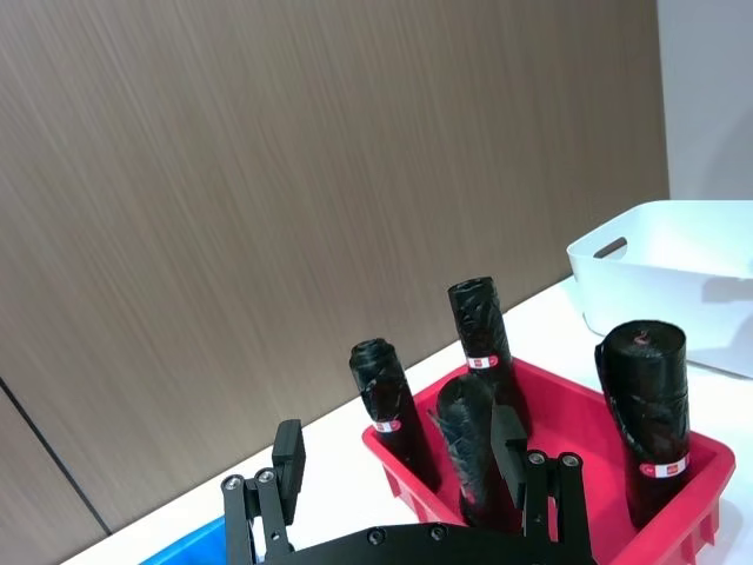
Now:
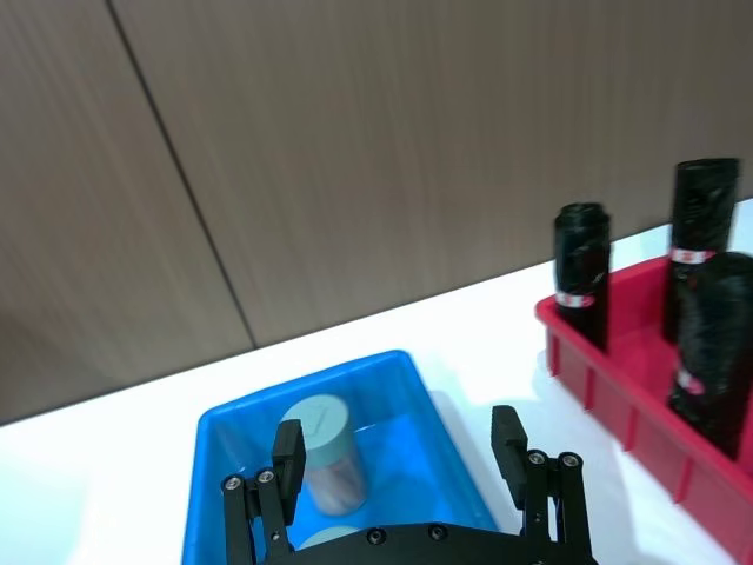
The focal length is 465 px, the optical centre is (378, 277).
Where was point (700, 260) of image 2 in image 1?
[487, 365]
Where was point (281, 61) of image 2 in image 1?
[95, 252]
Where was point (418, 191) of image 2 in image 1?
[255, 339]
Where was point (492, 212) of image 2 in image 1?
[332, 343]
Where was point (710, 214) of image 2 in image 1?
[481, 326]
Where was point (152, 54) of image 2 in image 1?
out of view
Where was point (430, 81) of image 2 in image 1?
[244, 244]
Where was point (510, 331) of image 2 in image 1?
[361, 456]
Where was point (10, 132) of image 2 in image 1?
out of view
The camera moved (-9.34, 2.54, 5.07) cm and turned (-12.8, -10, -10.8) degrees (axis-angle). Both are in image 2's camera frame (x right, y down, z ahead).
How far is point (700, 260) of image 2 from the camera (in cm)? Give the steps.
Same point in image 1: (487, 365)
Lens distortion: small
With the camera's turn undone = (487, 365) rotated by (12.8, 10, 10.8) degrees = (564, 290)
Shift in x = 564 - 700 = -136 px
Pixels from centre = 564 - 378 = 186 px
Depth = (focal length × move right - pixels from centre × move ahead) / shift = (465 × (-9.34) - 186 × 5.07) / (-136) = (-4343.1 - 943.02) / (-136) = -5286.12 / (-136) = 38.9 cm
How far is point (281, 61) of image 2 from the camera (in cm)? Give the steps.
Same point in image 1: (95, 252)
Lens distortion: small
With the camera's turn undone = (95, 252) rotated by (12.8, 10, 10.8) degrees = (204, 108)
Shift in x = 204 - 281 = -77 px
Pixels from centre = 204 - 378 = -174 px
Depth = (focal length × move right - pixels from centre × move ahead) / shift = (465 × (-9.34) - (-174) × 5.07) / (-77) = (-4343.1 - (-882.18)) / (-77) = -3460.92 / (-77) = 44.9 cm
